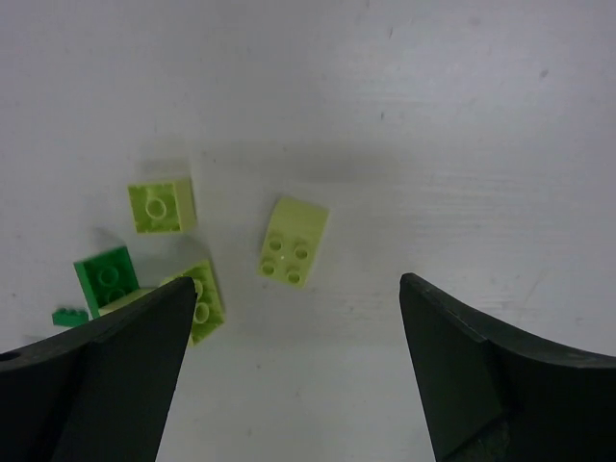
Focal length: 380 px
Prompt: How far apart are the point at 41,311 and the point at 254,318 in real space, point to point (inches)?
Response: It's about 6.5in.

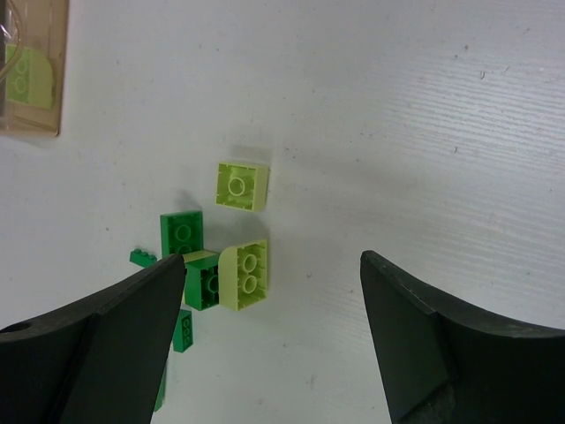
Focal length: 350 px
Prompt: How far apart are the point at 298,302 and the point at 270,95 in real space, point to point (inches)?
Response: It's about 6.0in.

